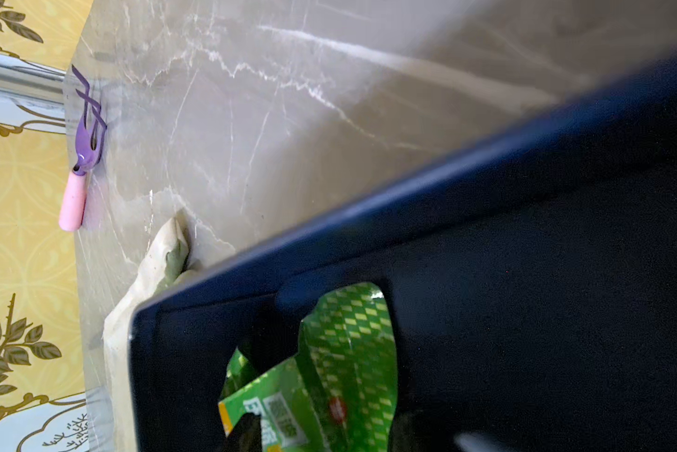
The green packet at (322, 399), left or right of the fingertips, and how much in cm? 0.1 centimeters right.
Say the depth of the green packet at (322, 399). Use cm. About 9.6 centimeters.
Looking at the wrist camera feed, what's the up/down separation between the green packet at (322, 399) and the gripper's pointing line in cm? 0.7 centimeters up.
